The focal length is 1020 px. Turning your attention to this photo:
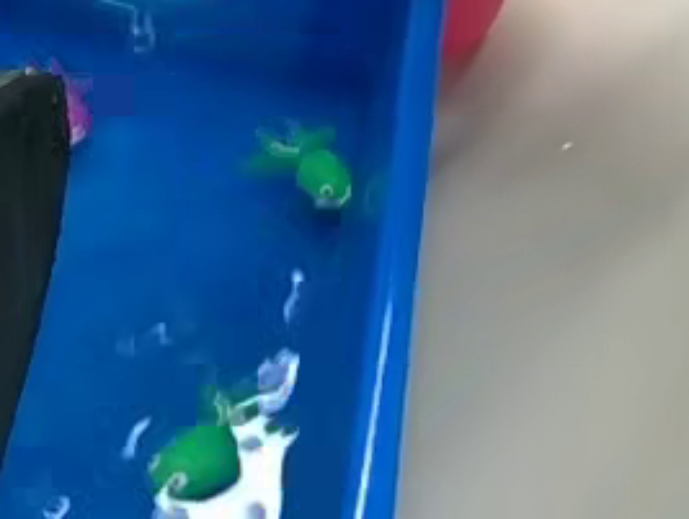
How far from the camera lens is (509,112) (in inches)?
15.20

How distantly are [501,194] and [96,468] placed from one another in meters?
0.173

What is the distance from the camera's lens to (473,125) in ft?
1.231

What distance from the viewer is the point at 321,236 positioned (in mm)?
310

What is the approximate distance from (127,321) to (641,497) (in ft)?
0.502

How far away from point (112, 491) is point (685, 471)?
16.4cm

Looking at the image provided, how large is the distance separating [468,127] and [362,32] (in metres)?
0.064

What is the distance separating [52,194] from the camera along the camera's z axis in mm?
94

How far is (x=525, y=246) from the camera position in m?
0.342

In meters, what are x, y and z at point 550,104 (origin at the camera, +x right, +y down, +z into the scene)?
(0.082, -0.061, 0.394)

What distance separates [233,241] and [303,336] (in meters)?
0.040

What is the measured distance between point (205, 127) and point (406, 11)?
0.078m

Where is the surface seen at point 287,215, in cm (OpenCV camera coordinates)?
(-1.7, -1.4, 31.4)

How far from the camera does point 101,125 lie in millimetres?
321

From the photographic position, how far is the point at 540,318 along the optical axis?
0.324 m

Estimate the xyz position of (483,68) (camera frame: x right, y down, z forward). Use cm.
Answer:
(5.6, -7.6, 39.8)

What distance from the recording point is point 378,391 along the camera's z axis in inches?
8.40

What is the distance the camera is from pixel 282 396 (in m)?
0.273
